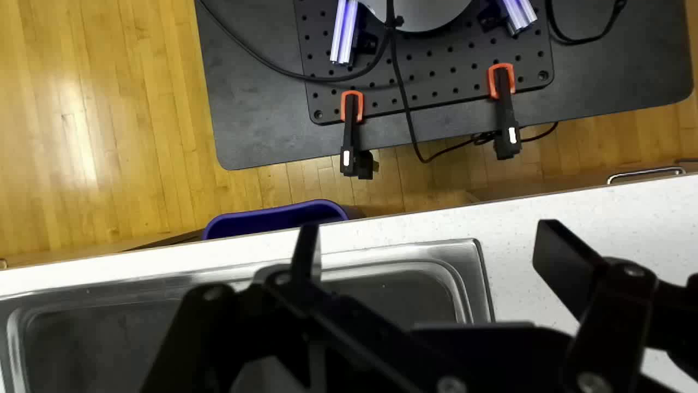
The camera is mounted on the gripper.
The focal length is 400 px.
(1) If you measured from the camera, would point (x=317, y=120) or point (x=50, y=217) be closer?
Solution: point (x=317, y=120)
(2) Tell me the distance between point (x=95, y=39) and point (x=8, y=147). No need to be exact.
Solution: 64 centimetres
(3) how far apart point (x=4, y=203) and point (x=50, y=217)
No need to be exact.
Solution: 25 centimetres
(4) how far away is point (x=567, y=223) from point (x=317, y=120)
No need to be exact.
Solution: 35 centimetres
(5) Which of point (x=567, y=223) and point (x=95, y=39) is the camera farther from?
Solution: point (x=95, y=39)
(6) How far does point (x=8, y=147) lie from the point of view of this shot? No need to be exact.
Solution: 175 centimetres
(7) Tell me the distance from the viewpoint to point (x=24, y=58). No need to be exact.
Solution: 170 centimetres
